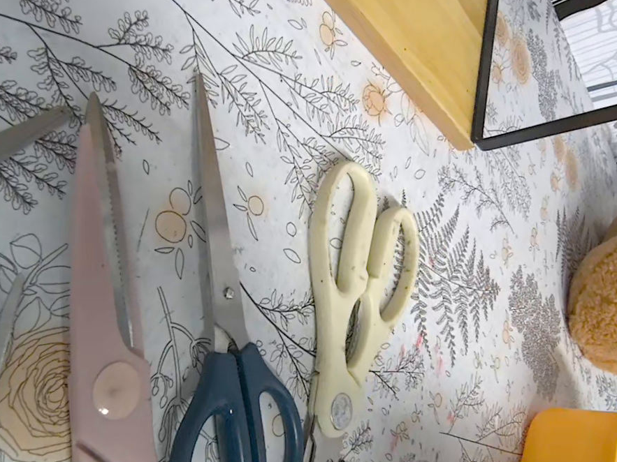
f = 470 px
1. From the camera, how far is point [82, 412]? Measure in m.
Its depth is about 0.133m.
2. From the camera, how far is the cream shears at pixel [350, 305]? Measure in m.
Its depth is about 0.225m.
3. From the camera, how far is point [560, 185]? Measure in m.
Its depth is about 0.486m.
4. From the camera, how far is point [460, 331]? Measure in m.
Its depth is about 0.323m.
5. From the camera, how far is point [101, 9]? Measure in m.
Its depth is about 0.158m.
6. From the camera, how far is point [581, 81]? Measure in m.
Its depth is about 0.561m.
